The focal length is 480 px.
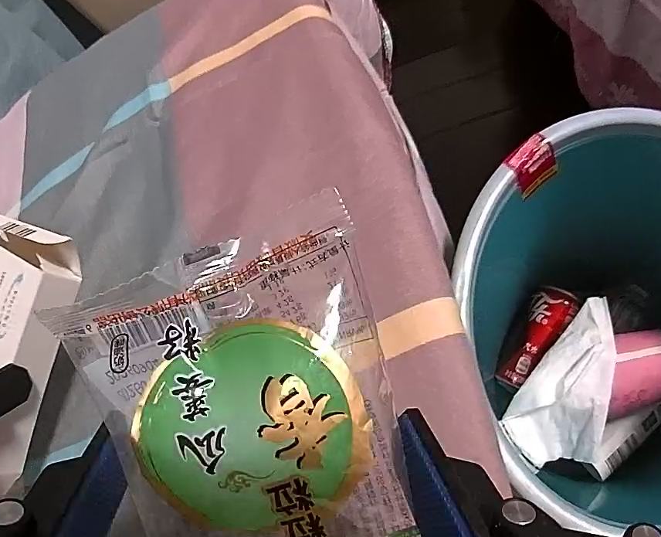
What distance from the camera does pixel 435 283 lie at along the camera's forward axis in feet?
0.618

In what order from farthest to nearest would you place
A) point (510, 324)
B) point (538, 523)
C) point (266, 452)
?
point (510, 324)
point (266, 452)
point (538, 523)

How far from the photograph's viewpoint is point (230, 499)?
0.309ft

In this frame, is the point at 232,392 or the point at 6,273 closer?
the point at 232,392

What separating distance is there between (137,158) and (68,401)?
6.00 inches

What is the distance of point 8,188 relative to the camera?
33.3 centimetres

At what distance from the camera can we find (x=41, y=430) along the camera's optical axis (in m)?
0.226

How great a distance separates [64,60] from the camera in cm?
89.7

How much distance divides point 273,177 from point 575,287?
29.3cm

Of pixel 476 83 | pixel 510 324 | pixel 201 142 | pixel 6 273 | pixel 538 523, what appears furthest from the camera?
pixel 476 83

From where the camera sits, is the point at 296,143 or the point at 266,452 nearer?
the point at 266,452

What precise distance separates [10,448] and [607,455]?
0.398m

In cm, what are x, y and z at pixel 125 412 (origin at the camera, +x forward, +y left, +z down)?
(9.7, 4.6, 3.3)

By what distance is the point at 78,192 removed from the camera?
284mm

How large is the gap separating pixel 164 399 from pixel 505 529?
0.246 ft

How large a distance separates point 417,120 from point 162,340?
2.748 ft

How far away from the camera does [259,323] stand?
102mm

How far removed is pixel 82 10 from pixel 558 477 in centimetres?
124.3

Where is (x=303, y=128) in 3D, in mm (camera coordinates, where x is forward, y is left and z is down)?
(235, 12, -71)

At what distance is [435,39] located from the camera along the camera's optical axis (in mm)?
910

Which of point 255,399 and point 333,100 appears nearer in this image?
point 255,399

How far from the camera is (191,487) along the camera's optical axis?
0.309 ft

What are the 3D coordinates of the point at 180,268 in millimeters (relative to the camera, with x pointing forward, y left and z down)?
(108, 35, 0)
